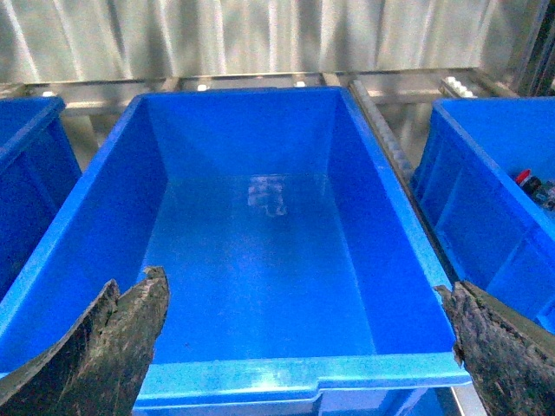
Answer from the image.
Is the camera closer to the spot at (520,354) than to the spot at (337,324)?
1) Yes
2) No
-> 1)
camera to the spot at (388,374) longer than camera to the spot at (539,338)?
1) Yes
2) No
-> 1)
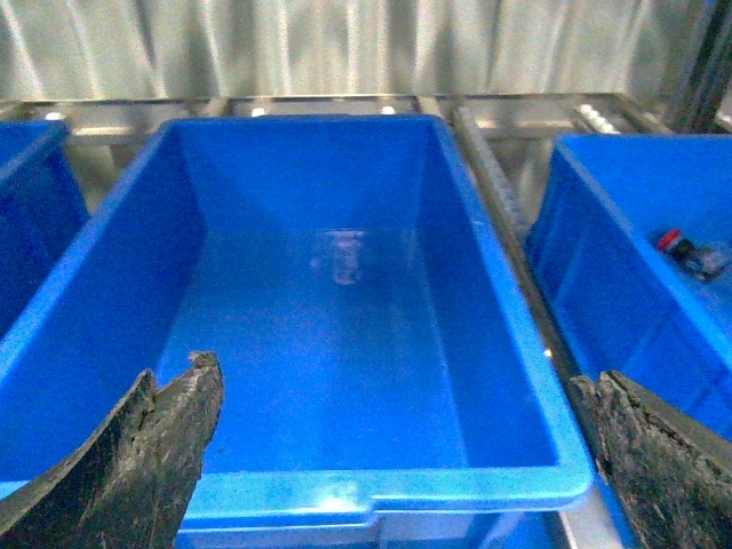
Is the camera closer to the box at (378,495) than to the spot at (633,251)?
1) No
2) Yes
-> 2)
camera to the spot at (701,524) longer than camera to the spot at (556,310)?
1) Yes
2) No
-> 2)
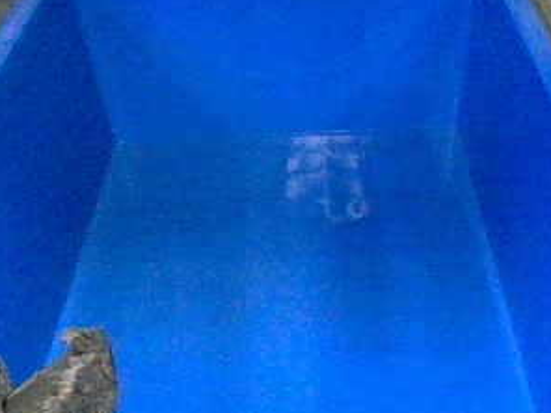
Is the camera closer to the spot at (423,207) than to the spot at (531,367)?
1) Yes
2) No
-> 2)
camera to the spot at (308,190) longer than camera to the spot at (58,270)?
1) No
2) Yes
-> 2)
